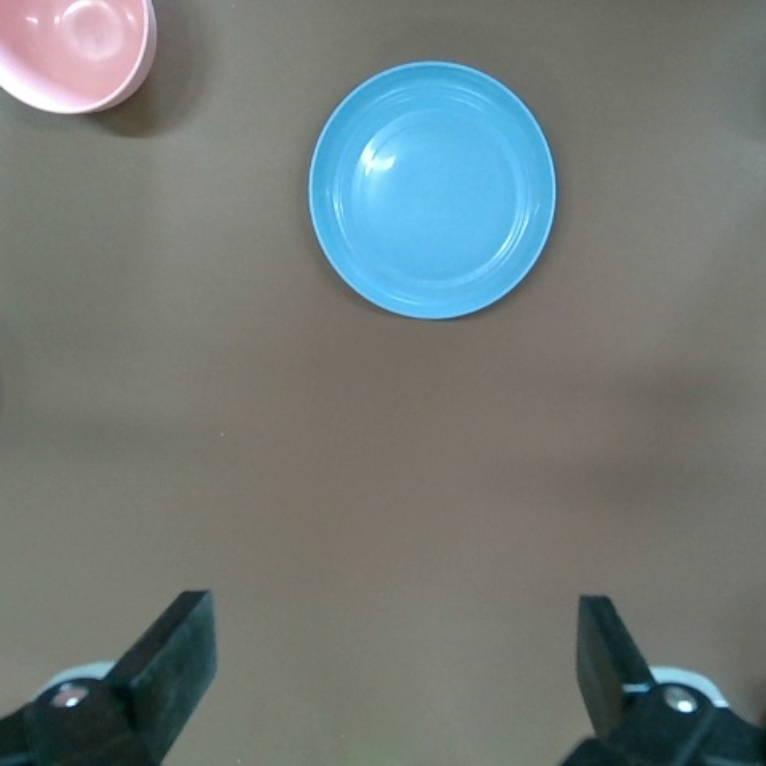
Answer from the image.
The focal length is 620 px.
<question>The blue plate at x=433, y=182 closer than 96 centimeters to the fingertips?</question>
<answer>yep</answer>
